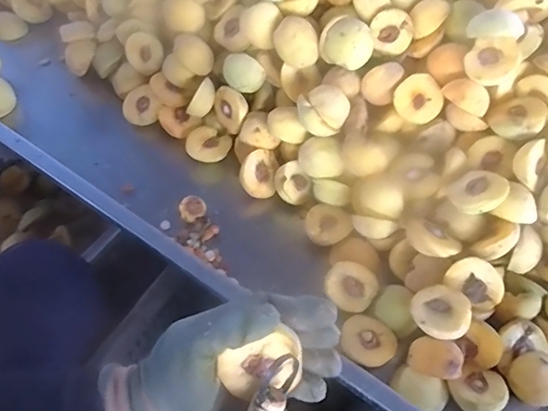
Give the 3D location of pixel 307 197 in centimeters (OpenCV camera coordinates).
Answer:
(4.6, -1.1, 63.5)

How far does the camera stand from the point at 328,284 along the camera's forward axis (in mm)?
536

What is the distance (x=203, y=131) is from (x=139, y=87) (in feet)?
0.412

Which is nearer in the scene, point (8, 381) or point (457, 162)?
point (8, 381)

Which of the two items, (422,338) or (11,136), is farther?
(11,136)

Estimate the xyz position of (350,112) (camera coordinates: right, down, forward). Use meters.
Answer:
(0.098, -0.120, 0.593)

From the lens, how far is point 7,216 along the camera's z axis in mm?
812

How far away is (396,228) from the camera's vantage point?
572 millimetres

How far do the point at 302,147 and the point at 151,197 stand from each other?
21.4 centimetres

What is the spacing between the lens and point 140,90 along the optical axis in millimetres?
689

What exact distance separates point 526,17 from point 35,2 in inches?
30.54

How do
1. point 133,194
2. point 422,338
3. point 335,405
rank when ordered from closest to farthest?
point 422,338
point 133,194
point 335,405

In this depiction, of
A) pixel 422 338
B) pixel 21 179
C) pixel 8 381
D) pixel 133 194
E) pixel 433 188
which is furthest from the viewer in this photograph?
pixel 21 179

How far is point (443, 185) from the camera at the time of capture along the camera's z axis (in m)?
0.556

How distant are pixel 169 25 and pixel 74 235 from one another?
39.9cm

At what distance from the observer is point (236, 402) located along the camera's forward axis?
322 millimetres

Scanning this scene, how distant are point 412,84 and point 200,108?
0.288 metres

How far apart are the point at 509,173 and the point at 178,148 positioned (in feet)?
1.450

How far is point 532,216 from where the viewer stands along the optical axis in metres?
0.519

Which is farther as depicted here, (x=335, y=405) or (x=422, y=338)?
(x=335, y=405)

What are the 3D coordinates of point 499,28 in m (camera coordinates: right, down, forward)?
(0.258, -0.202, 0.524)

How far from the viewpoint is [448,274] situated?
51.9cm

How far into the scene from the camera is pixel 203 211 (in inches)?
23.79
